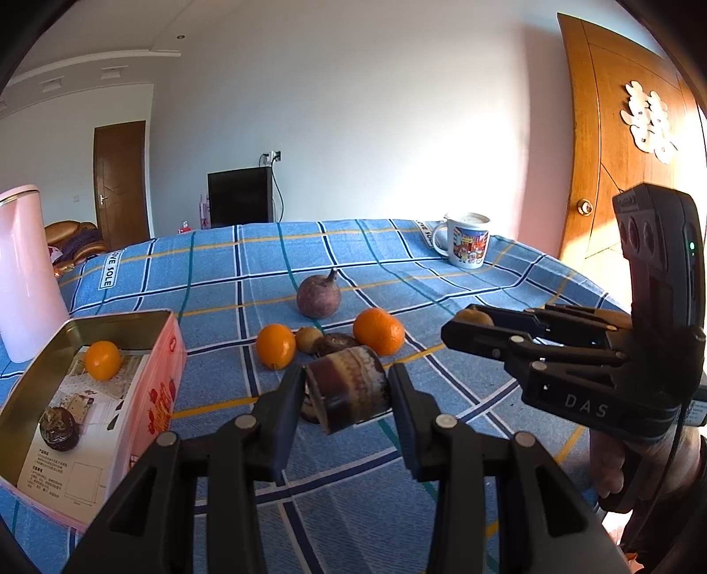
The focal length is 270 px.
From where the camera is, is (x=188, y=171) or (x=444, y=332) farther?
(x=188, y=171)

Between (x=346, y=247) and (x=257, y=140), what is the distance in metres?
1.71

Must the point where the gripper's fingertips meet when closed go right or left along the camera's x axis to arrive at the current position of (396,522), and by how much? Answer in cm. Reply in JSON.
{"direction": "right", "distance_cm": 2.7}

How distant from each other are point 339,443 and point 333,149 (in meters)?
1.54

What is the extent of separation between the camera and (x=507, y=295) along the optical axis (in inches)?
14.89

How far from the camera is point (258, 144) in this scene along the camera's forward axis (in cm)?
164.8

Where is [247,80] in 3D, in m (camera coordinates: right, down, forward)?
(-0.767, -1.732, 1.465)

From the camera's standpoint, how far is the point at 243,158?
1.77 meters

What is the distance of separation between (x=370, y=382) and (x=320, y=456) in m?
0.08

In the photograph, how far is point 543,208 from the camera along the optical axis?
33.76 inches

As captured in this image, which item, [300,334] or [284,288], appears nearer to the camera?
[300,334]

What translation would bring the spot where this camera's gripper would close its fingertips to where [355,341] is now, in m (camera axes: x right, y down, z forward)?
(0.009, -0.001, 0.100)

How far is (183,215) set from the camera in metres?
2.63

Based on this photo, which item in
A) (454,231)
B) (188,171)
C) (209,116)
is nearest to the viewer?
(454,231)

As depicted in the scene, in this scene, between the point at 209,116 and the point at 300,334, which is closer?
the point at 300,334

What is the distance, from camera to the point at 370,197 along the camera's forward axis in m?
1.36

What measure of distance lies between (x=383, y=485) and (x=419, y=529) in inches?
1.42

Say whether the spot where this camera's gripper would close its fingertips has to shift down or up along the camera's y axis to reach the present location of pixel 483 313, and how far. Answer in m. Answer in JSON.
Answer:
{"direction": "up", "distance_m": 0.028}

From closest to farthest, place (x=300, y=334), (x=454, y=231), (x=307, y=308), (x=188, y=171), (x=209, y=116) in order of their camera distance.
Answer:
(x=300, y=334)
(x=307, y=308)
(x=454, y=231)
(x=209, y=116)
(x=188, y=171)

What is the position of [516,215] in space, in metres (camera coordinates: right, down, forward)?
(0.752, -0.383, 0.978)

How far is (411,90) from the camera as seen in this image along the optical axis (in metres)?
0.99

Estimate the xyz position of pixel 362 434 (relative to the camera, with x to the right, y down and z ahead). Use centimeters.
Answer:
(1.1, 8.7, 16.4)

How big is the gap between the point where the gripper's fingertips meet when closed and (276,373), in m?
0.10

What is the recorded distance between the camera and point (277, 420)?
7.9 cm

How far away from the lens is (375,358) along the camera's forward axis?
4.45 inches

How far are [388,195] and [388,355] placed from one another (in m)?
1.24

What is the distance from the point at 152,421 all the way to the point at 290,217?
173.3 centimetres
